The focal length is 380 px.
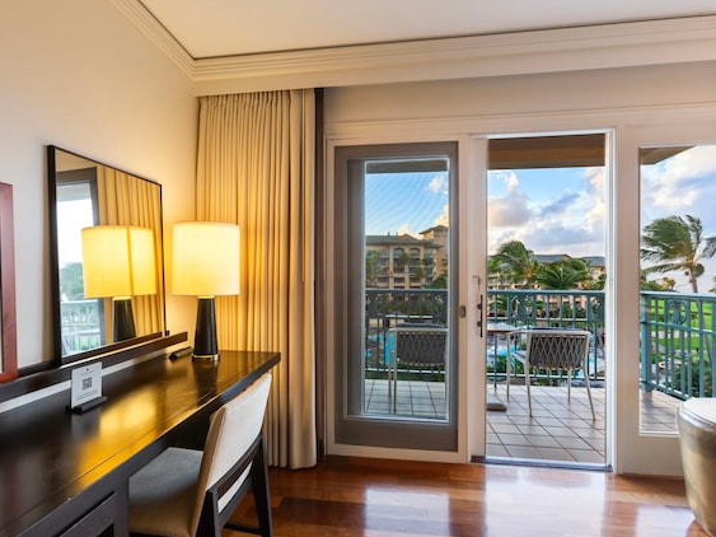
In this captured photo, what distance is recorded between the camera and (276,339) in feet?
7.76

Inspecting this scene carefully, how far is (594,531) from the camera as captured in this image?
1.83 meters

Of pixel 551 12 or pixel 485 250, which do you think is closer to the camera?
pixel 551 12

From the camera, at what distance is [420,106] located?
2.41 meters

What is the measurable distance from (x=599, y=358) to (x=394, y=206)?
2962 millimetres

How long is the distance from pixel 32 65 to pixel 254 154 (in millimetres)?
1151

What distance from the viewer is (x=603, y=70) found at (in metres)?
2.28

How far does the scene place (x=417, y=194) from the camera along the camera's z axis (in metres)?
2.50

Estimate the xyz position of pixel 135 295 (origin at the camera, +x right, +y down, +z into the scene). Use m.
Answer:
(-1.06, 0.13, 1.78)

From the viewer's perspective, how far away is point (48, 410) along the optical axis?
4.25 ft

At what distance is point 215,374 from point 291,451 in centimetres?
92

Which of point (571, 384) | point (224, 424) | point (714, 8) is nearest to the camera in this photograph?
point (224, 424)

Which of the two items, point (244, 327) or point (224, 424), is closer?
point (224, 424)

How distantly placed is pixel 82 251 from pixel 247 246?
96cm

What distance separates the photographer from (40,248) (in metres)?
1.38

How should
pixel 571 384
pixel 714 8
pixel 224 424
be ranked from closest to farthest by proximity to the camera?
1. pixel 224 424
2. pixel 714 8
3. pixel 571 384

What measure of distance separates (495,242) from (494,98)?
1.51 m

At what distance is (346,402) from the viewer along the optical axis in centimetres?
254

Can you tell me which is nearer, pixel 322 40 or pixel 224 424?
pixel 224 424

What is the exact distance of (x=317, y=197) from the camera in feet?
7.82

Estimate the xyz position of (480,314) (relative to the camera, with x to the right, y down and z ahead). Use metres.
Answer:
(0.77, 0.29, 2.45)

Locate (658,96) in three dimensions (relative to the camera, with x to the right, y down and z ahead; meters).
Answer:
(1.74, -1.00, 2.26)

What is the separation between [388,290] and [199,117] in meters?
1.67
